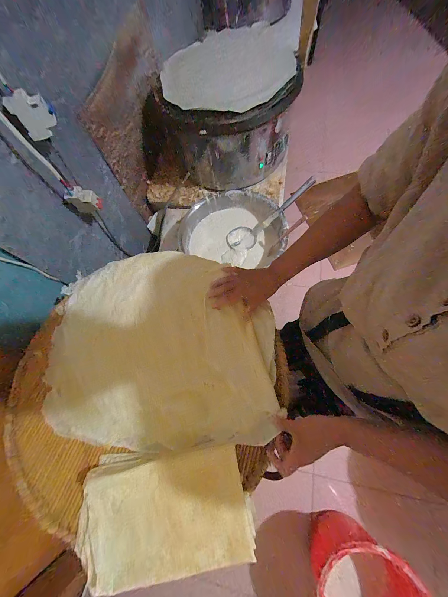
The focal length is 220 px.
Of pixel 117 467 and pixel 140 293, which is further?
pixel 140 293

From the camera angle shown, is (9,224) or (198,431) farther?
(9,224)

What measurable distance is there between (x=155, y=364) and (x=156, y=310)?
0.430 ft

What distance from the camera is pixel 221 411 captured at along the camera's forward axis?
1.503 ft

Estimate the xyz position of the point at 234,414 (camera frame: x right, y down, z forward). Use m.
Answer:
(0.021, 0.242, 0.453)

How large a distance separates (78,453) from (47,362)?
216 mm

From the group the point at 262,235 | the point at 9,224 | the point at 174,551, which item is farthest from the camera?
the point at 262,235

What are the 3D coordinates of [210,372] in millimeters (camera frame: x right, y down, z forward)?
(-31, 168, 494)

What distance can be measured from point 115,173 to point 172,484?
38.62 inches

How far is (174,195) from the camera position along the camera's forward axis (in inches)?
38.93

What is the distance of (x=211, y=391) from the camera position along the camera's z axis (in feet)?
1.560

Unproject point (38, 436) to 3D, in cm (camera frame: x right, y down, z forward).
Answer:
(-39.5, 29.3, 46.2)

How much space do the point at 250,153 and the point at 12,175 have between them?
0.740m

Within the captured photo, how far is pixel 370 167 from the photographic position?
328 millimetres

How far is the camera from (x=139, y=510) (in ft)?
1.275

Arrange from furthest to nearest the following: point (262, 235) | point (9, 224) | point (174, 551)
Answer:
point (262, 235), point (9, 224), point (174, 551)

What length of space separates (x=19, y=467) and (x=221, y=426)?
1.363 ft

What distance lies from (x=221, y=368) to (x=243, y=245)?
50.0 cm

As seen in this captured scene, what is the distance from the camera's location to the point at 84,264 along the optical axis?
731 mm

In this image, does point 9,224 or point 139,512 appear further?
point 9,224

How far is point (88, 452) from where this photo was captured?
18.03 inches

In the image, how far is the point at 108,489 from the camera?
15.51 inches

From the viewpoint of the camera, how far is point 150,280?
568 millimetres
